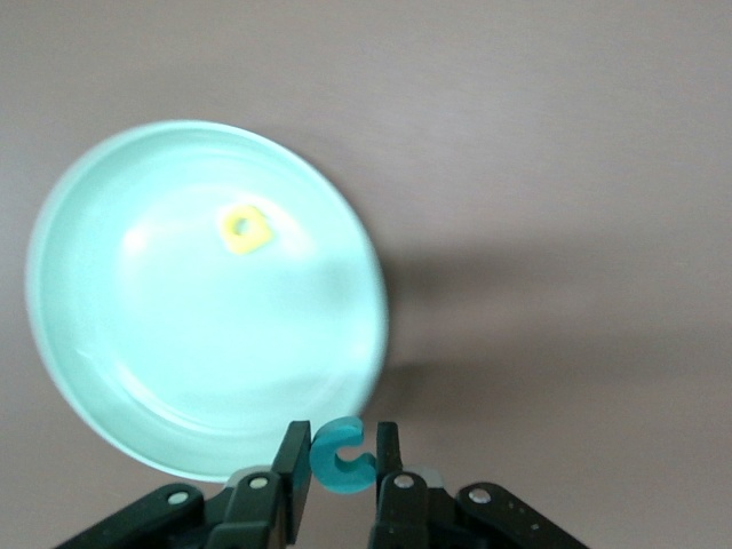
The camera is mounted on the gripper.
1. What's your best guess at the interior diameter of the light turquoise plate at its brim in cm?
18.4 cm
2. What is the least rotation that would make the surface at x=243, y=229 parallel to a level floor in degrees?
3 degrees
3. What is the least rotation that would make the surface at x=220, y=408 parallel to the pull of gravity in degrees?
86 degrees
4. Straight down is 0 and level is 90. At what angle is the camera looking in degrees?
12 degrees
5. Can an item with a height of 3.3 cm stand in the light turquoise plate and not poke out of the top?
nope
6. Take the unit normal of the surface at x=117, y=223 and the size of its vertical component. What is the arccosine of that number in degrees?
18 degrees
